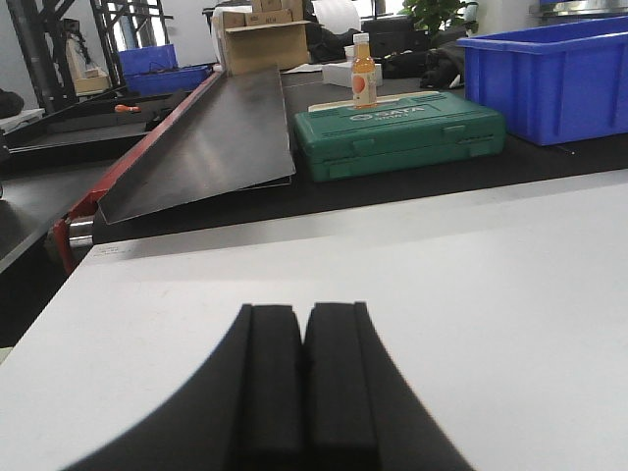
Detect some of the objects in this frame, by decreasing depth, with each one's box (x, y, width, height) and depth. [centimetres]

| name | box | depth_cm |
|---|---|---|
| cardboard box | [245, 10, 47, 16] | 262.7 |
| cardboard box | [222, 11, 24, 17] | 262.0 |
| cardboard box | [224, 21, 85, 54] | 260.2 |
| orange juice bottle | [352, 33, 25, 75] | 122.9 |
| blue plastic bin | [458, 17, 170, 128] | 80.3 |
| green plastic case | [295, 92, 210, 90] | 80.0 |

